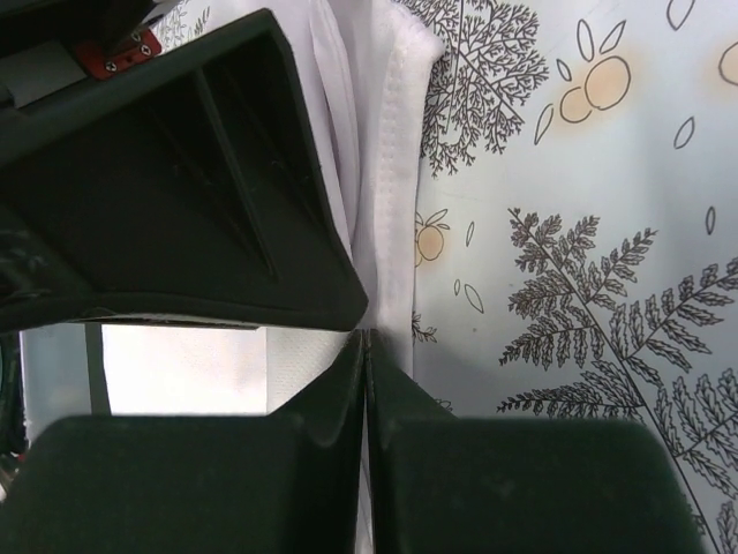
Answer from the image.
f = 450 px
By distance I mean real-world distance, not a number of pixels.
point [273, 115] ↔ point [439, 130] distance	5.3 cm
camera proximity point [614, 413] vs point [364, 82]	point [614, 413]
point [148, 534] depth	2.9 cm
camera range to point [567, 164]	10.7 cm
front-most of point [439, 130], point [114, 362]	point [439, 130]
